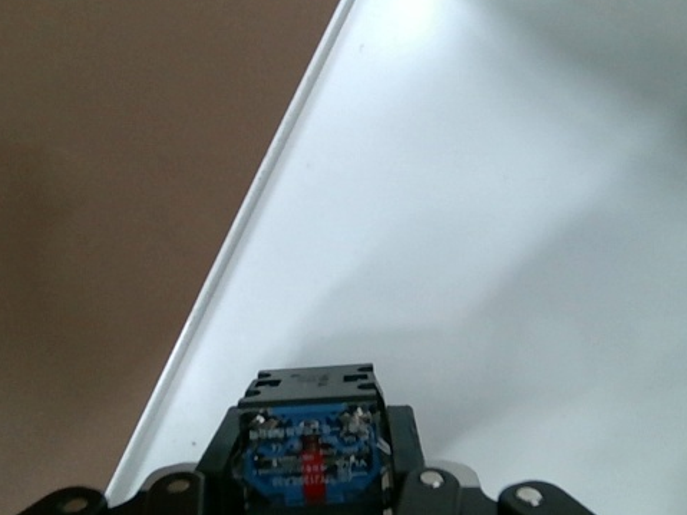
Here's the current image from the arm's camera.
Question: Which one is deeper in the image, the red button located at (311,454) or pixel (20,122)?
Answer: pixel (20,122)

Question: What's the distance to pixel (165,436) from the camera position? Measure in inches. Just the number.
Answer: 7.2

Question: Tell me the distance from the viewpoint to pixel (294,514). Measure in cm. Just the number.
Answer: 13.3

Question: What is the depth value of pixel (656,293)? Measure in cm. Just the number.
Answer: 17.6

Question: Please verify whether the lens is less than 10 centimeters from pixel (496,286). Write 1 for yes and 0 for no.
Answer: 0

